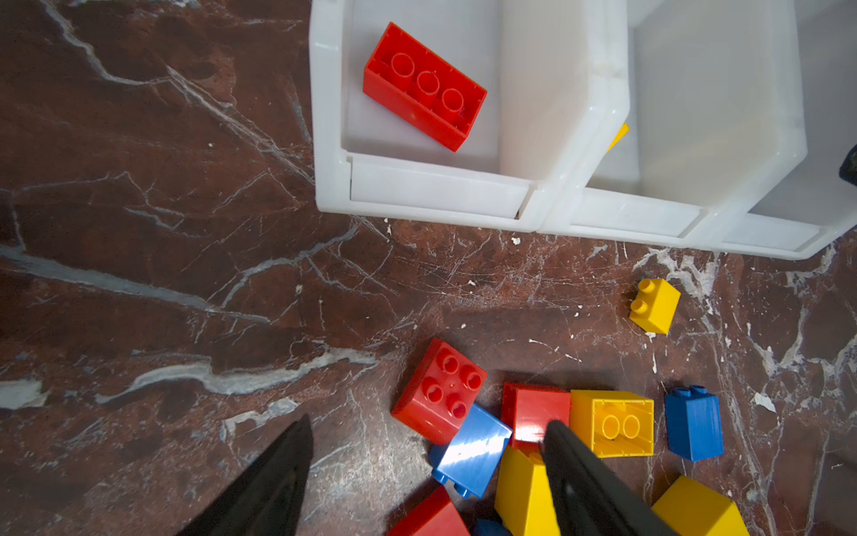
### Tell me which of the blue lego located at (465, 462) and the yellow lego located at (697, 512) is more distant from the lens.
the yellow lego

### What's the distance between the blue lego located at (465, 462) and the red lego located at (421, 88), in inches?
7.9 inches

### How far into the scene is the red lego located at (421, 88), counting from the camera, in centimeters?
17.3 centimeters

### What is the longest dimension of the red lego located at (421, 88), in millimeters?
64 millimeters

